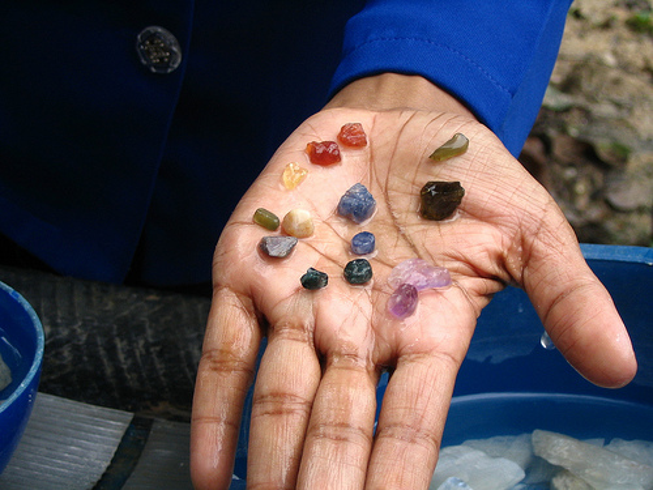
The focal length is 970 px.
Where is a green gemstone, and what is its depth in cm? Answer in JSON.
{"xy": [440, 199], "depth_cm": 33.4}
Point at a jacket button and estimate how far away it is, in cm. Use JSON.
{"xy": [158, 50], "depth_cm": 38.1}
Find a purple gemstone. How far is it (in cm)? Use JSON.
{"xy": [419, 275], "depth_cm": 31.9}
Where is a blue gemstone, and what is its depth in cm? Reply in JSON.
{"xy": [357, 204], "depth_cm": 34.4}
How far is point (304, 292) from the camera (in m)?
0.32
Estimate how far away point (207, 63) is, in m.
0.40
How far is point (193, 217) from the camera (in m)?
0.44
